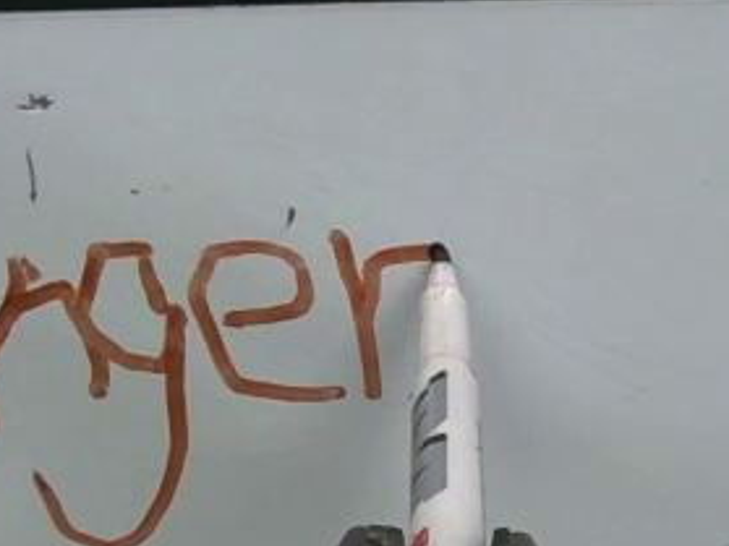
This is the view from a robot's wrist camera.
- How far back from the lens is the surface at column 87, row 401? (in millimeters) Use a full sentence.
- In camera coordinates, the surface at column 87, row 401 has a depth of 203 mm.
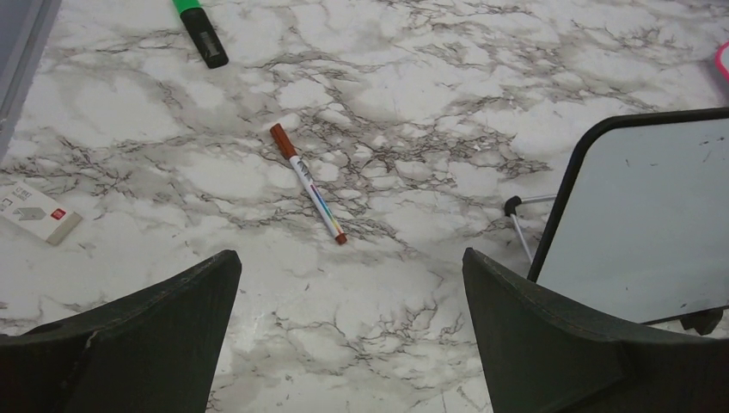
- How far back from the lens is the surface at column 529, row 240? (in millimeters) Use a full sentence.
- In camera coordinates, the surface at column 529, row 240 has a depth of 386 mm.
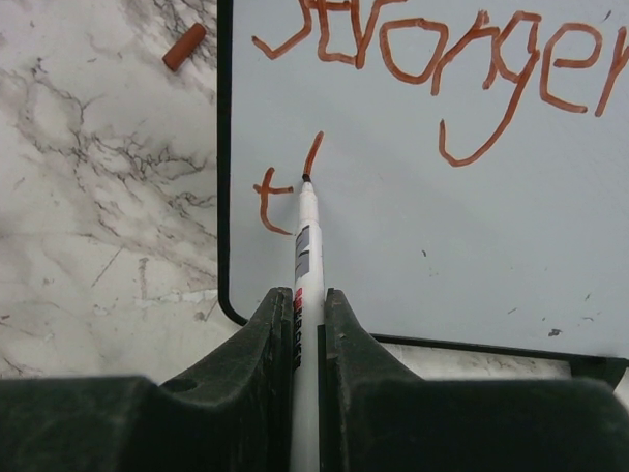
- How far back from the lens is the surface at column 70, row 193? (in millimeters) Use a full sentence.
- In camera coordinates, the surface at column 70, row 193 has a depth of 291 mm.
